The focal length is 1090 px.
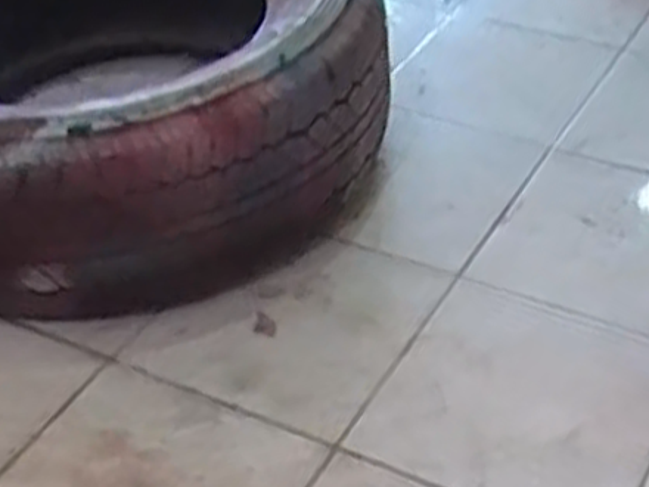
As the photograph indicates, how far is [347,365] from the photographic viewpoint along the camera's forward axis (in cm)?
119.9

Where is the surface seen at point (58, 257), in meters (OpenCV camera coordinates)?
(-0.286, 0.016, 1.197)

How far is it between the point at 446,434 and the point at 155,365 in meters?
0.35

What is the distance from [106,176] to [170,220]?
91mm

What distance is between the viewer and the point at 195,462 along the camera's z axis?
44.13 inches

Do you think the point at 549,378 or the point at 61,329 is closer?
the point at 549,378

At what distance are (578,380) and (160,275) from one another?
47.9 centimetres

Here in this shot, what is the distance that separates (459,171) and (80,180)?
0.54 meters

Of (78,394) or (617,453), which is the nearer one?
(617,453)

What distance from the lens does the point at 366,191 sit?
1.42 meters

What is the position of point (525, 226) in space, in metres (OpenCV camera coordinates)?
(0.253, -0.021, 1.364)

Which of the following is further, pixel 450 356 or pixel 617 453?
pixel 450 356

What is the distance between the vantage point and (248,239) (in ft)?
4.10

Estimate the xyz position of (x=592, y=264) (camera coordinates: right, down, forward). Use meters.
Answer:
(0.316, 0.025, 1.277)

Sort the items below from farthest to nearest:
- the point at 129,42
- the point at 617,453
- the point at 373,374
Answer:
the point at 129,42, the point at 373,374, the point at 617,453

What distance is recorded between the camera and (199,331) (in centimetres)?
127.1

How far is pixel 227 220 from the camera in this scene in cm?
122.2

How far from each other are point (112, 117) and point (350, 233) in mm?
372

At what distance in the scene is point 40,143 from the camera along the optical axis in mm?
1156

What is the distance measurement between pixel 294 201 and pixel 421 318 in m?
0.20

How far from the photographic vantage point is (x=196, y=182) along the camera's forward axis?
1.17m

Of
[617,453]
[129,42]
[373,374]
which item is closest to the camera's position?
[617,453]

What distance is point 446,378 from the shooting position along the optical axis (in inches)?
46.15
